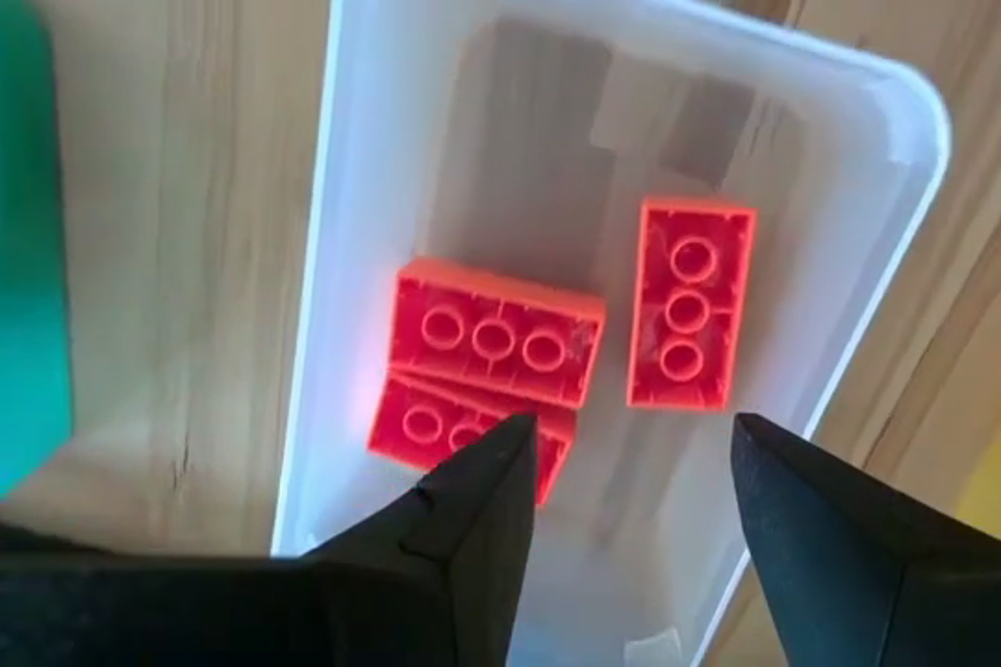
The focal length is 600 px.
distance from the red block located at x=694, y=230 to the green block located at x=32, y=358 ... 0.229 meters
the red block located at x=694, y=230 aperture needed ... 0.031 meters
distance from camera to the red block located at x=694, y=230 ... 0.171 meters
physical length of the red block located at x=694, y=230 ... 0.063 meters
the green block located at x=32, y=358 z-depth ... 0.206 meters
